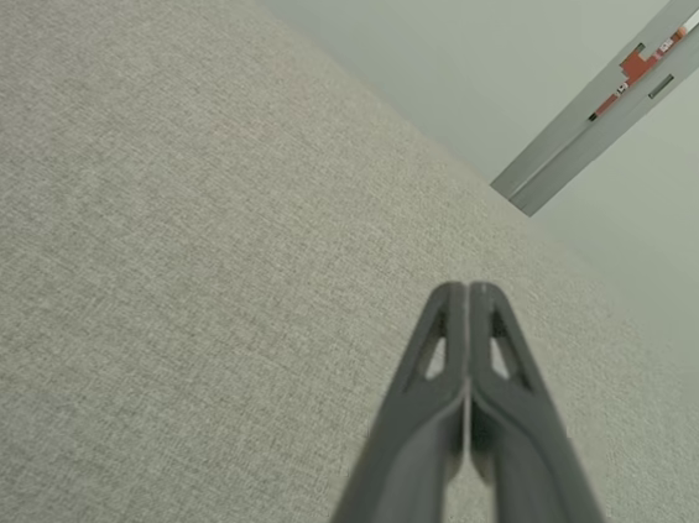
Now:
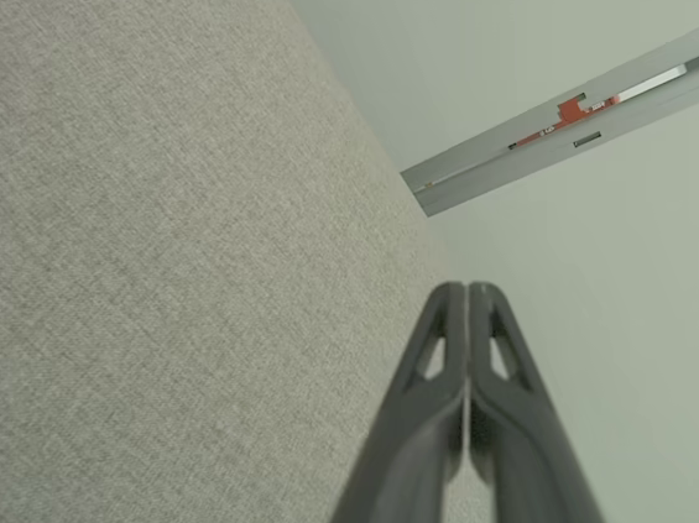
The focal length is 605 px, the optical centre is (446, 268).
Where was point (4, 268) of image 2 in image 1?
[157, 342]
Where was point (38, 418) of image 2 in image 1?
[215, 455]
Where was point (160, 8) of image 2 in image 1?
[224, 102]
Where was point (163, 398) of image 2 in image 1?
[314, 420]
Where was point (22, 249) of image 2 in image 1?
[167, 323]
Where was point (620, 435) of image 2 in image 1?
out of view
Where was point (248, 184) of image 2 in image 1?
[338, 225]
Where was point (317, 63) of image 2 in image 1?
[373, 105]
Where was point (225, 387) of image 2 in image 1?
[365, 400]
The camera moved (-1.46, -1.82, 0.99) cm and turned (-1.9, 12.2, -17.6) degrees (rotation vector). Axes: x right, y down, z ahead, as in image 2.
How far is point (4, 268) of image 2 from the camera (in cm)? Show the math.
Match in image 1: (157, 342)
Lens distortion: too large to triangulate
Estimated depth ~ 16.6 cm
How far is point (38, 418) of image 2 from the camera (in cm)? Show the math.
Match in image 1: (215, 455)
Lens distortion: too large to triangulate
Estimated depth ~ 16.1 cm
